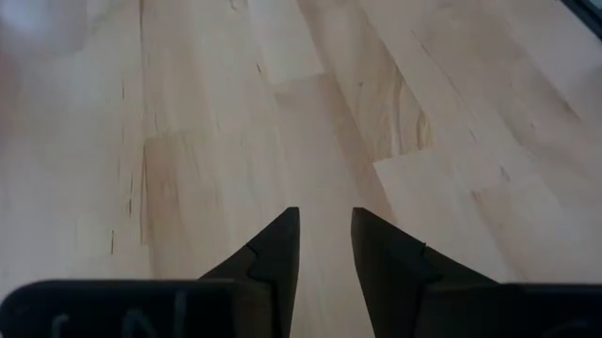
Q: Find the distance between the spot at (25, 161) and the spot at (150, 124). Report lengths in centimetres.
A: That's roughly 8.5 centimetres.
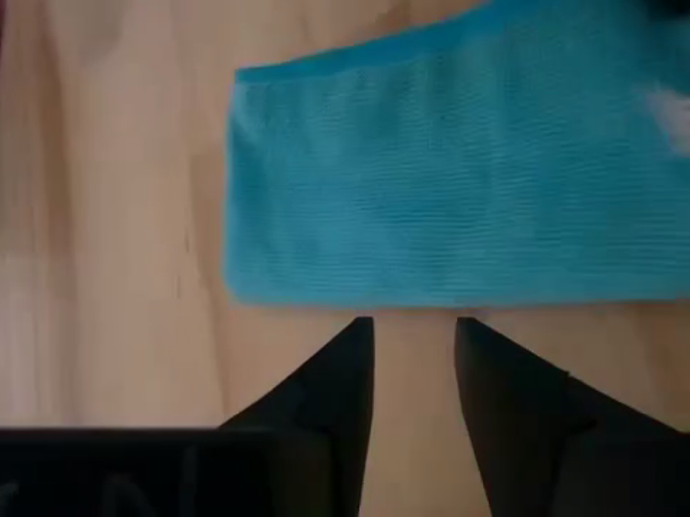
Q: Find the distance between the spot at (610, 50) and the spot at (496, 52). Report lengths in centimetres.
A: That's roughly 3.8 centimetres.
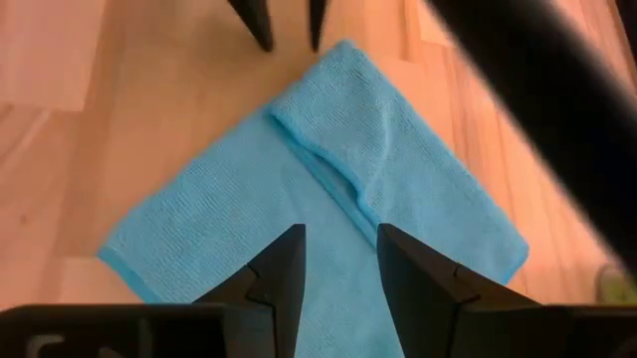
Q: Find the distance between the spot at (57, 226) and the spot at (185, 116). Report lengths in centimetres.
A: That's roughly 8.6 centimetres.
